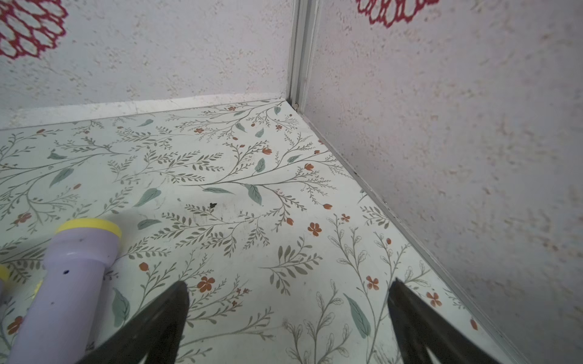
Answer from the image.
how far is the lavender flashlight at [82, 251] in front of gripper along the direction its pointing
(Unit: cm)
6.2 cm

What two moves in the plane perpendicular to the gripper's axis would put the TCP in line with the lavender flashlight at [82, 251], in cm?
17.3 cm to the left, 3.8 cm down

